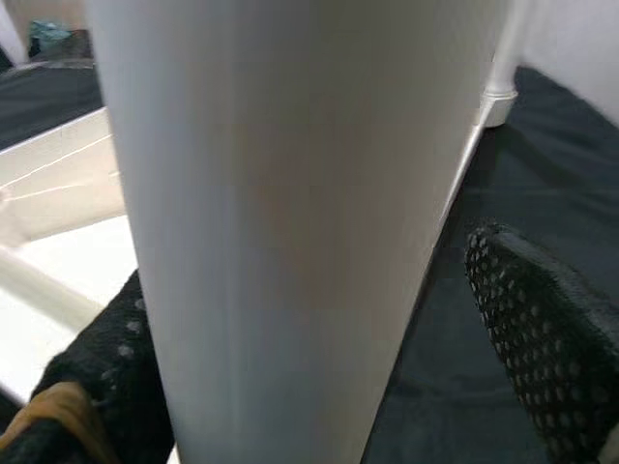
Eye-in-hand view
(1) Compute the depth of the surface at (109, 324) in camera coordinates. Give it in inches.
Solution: Estimated at 2.4 in.
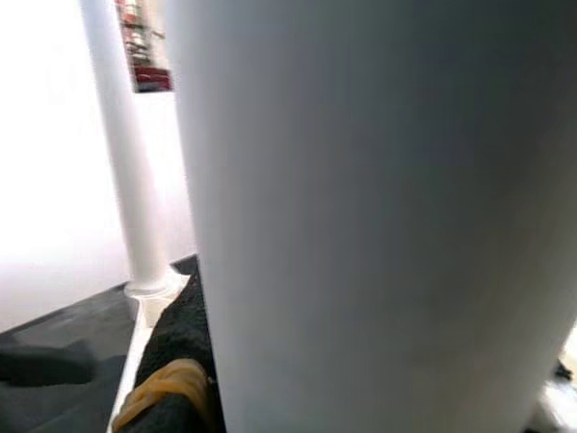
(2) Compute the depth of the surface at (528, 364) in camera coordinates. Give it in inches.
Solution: Estimated at 2.2 in.
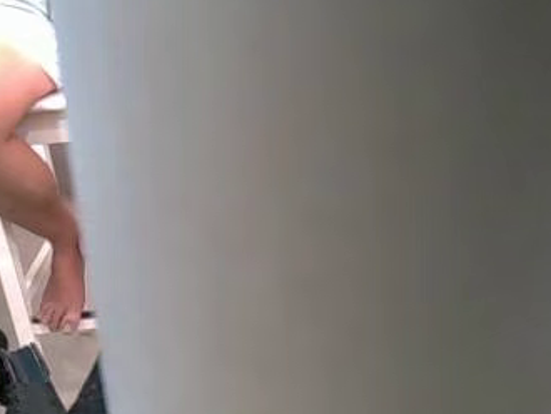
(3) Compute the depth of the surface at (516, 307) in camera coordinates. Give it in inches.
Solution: Estimated at 1.9 in.
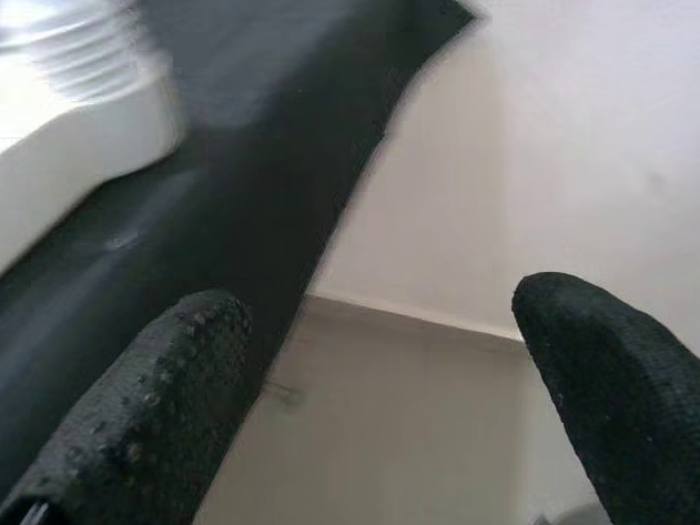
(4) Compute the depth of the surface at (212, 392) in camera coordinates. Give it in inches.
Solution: Estimated at 3.1 in.
